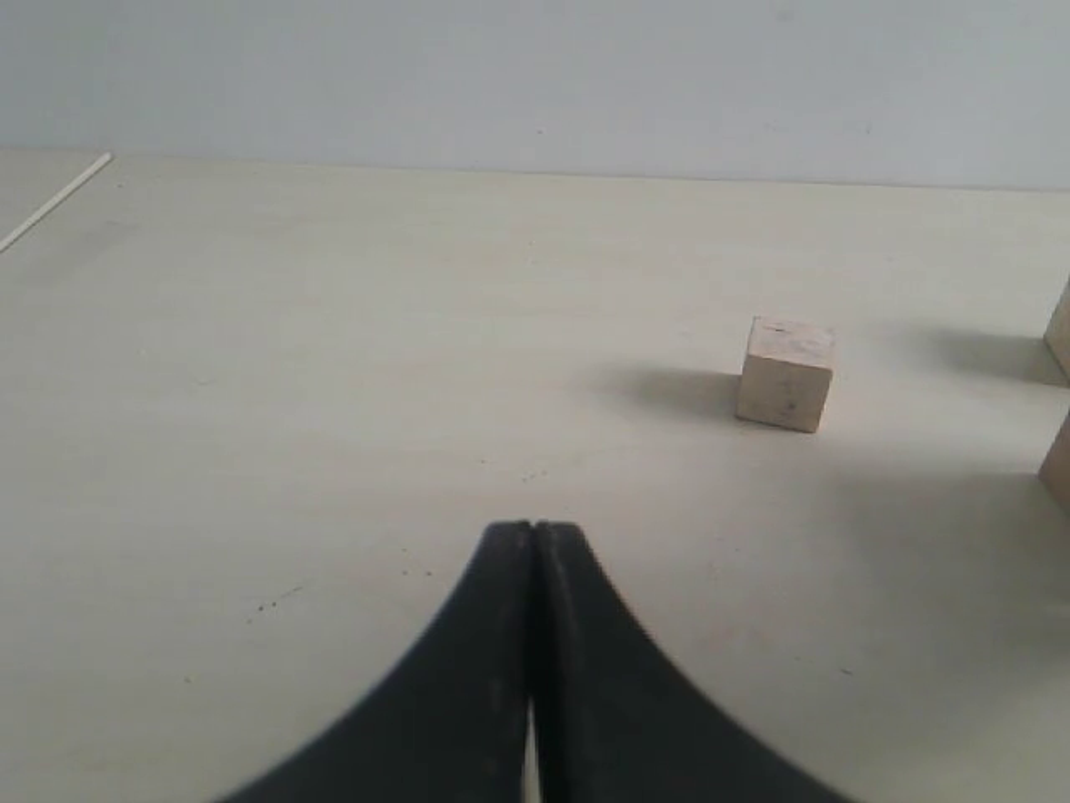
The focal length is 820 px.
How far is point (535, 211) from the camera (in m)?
0.610
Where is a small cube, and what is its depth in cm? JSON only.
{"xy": [788, 373], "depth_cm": 39.5}
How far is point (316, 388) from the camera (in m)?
0.432
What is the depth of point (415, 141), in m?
0.661
